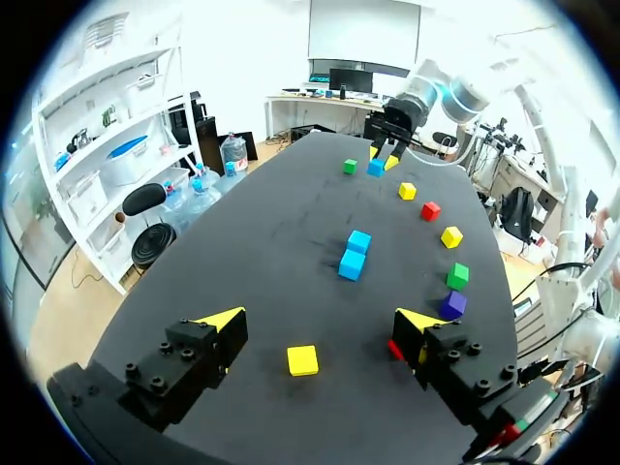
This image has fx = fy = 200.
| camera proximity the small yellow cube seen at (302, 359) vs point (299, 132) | the small yellow cube seen at (302, 359) |
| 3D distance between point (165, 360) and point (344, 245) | 13 inches |
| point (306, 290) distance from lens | 11 inches |
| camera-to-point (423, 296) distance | 11 inches |
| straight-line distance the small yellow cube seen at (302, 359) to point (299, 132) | 112 inches |
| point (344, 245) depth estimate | 14 inches |
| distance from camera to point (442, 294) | 11 inches |
